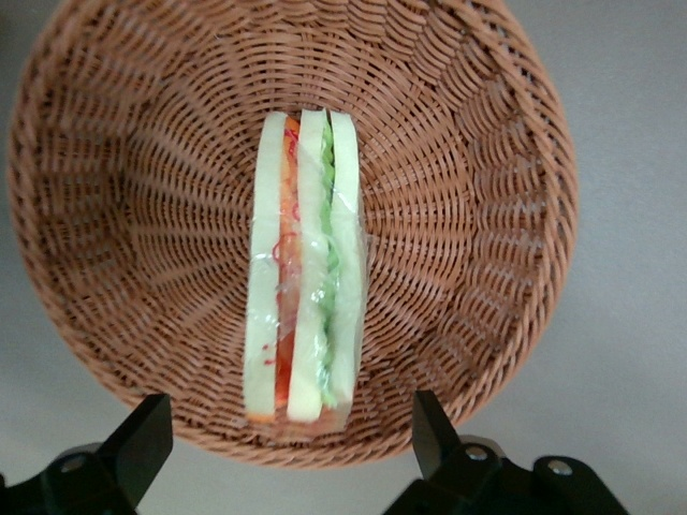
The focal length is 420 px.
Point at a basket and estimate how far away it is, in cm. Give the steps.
Position in the image: (146, 97)
Opposite edges: (17, 233), (574, 233)
Size in pixels = 574 - 17 = 557 px
Actual size: about 28.9 cm
Depth = focal length * actual size / size in pixels = 420 * 28.9 / 557 = 21.8 cm
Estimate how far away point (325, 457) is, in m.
0.254
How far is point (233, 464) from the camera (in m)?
0.331
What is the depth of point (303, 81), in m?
0.227
